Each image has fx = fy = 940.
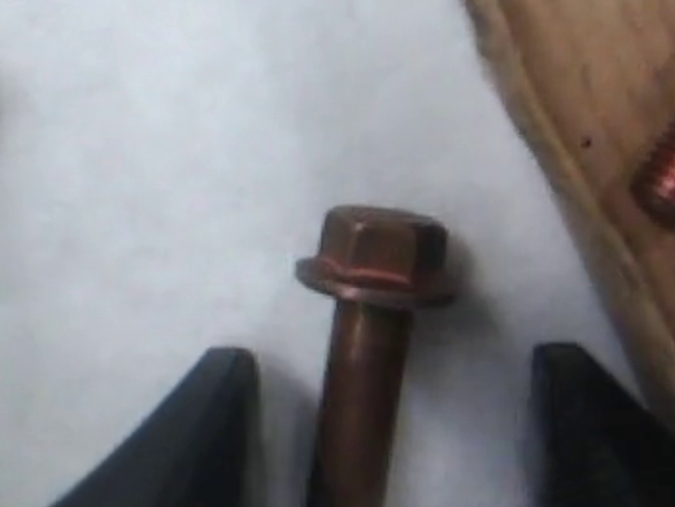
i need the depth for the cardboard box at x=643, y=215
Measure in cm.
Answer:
Approximately 12.1 centimeters
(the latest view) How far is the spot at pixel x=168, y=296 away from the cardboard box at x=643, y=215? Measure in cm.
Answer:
Approximately 6.3 centimeters
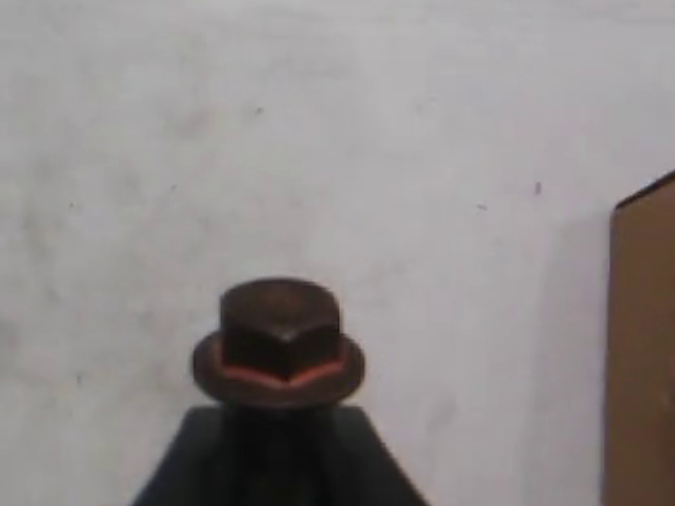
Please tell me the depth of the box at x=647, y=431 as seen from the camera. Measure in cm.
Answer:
Approximately 28.4 centimeters
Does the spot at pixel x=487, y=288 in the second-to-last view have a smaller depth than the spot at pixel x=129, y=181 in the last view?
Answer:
Yep
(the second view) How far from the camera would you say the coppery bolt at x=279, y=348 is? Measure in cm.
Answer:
Approximately 10.5 centimeters
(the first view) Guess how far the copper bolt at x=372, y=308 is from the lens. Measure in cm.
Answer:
Approximately 11.2 centimeters
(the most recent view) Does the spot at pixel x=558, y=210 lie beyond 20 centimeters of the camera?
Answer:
Yep
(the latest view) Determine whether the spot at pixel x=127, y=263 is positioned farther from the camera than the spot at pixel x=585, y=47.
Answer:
Nope
